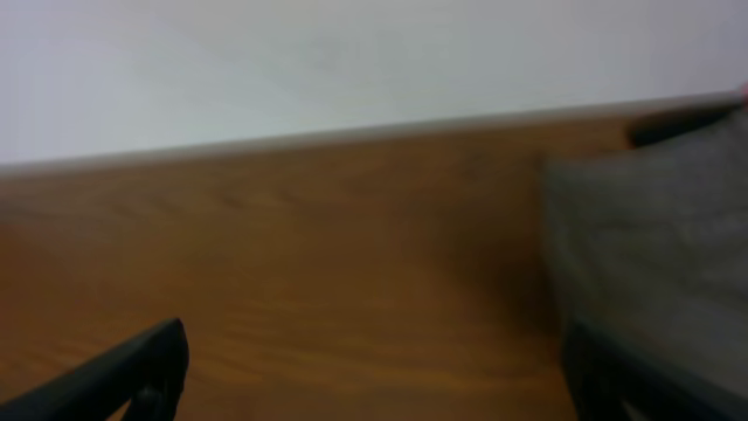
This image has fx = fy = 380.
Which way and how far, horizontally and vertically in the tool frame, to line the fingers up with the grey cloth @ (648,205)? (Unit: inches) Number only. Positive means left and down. [-10, 3]
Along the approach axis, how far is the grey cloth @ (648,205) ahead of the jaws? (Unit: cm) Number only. 26
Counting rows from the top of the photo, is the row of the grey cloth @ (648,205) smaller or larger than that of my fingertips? smaller
